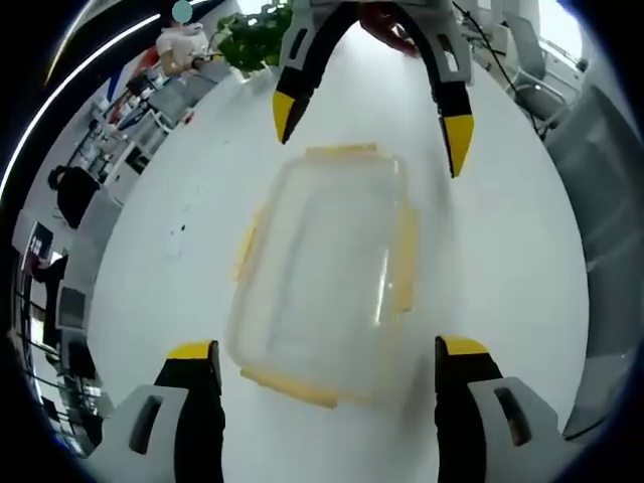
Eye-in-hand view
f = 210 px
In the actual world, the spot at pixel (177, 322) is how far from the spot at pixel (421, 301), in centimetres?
29.5 centimetres
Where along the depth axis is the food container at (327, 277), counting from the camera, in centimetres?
19.7 centimetres
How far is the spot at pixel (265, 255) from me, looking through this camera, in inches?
8.9 inches
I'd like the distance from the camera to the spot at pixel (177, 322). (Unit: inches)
8.8 inches
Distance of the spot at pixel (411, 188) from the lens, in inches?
8.3 inches
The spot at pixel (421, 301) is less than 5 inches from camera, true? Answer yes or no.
no
